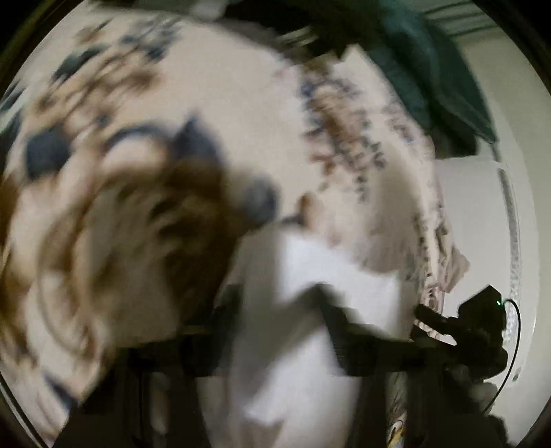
Looking at the surface at (395, 77) and the surface at (453, 263), the camera sits closer to the surface at (395, 77).
Looking at the surface at (439, 144) and the surface at (435, 260), the camera sits closer to the surface at (435, 260).
Looking at the surface at (434, 127) and the surface at (413, 97), the camera sits closer to the surface at (413, 97).
Relative to the camera, the surface at (434, 117) sits at a depth of 53 cm.
